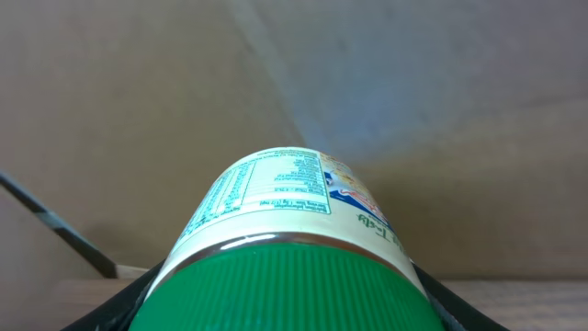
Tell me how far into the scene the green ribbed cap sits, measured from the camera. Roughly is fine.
About 5 cm from the camera.
